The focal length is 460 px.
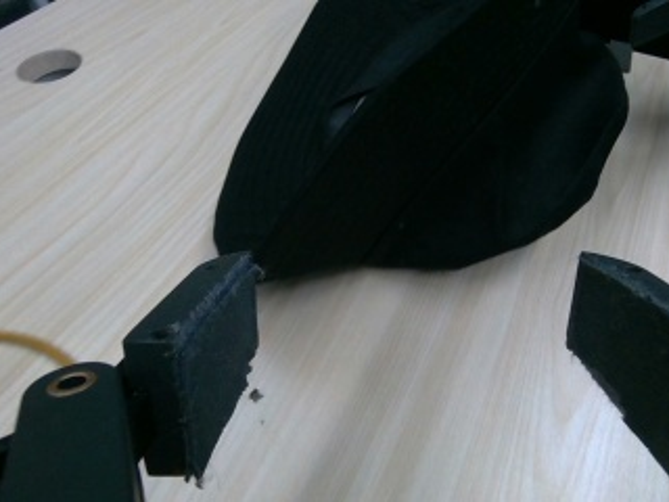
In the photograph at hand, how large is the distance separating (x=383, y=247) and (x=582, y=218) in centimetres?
13.7

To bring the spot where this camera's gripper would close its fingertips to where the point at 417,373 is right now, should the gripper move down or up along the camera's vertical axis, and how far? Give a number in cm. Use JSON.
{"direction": "down", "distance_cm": 5.4}

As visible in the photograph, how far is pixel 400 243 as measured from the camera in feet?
0.79

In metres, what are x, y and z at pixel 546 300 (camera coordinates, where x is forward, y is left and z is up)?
(0.244, -0.119, -0.027)

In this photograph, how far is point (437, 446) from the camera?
204 millimetres

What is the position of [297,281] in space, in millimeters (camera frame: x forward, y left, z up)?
(259, 20, -17)

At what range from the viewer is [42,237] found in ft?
0.94

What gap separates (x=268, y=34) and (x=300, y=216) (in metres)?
0.28

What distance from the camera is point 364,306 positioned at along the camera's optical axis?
248 mm

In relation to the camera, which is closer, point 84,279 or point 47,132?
point 84,279

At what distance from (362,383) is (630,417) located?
0.508 ft

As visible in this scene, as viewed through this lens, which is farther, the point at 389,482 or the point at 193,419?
the point at 389,482

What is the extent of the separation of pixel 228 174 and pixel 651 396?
0.26m

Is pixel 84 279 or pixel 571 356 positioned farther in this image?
pixel 84 279

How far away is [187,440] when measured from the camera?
71 millimetres

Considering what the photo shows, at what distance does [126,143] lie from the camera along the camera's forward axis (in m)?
0.34

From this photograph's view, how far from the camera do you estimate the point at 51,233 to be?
28.9cm

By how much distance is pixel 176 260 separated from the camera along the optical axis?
0.27m

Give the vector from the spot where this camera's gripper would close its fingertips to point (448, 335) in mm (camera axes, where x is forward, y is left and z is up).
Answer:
(123, -41, -37)

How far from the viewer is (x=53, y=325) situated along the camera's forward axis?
0.825 feet

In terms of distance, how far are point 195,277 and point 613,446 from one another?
20.9 centimetres

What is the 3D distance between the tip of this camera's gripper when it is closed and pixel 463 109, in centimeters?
10.8

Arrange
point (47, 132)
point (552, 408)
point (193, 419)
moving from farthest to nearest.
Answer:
point (47, 132) → point (552, 408) → point (193, 419)

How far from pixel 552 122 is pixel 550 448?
0.16m

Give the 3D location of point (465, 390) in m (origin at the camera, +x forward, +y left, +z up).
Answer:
(0.218, -0.064, -0.068)

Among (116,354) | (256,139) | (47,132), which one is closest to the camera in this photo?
(116,354)

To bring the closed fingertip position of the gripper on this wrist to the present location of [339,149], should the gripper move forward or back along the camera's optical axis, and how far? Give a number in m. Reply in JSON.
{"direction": "forward", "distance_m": 0.072}
